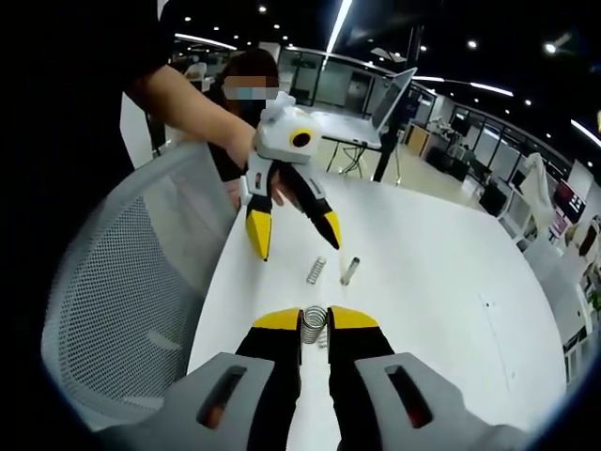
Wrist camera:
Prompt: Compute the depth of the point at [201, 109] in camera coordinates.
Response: The depth is 0.237 m.

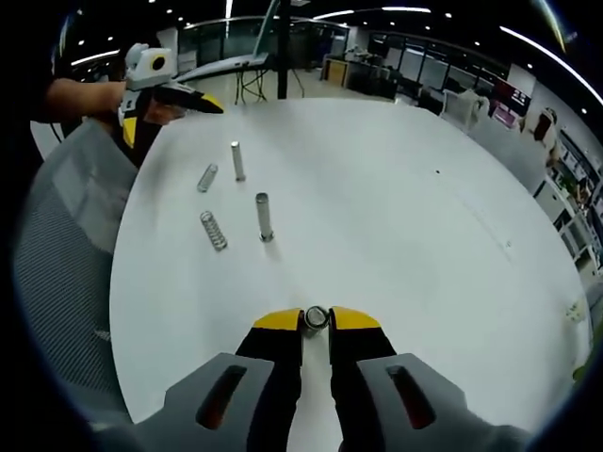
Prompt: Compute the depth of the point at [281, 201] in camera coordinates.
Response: The depth is 0.252 m.

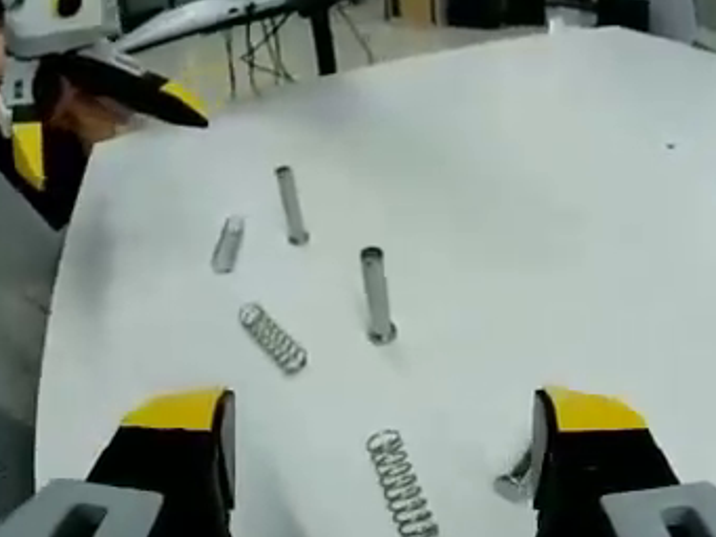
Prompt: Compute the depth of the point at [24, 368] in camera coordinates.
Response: The depth is 0.259 m.

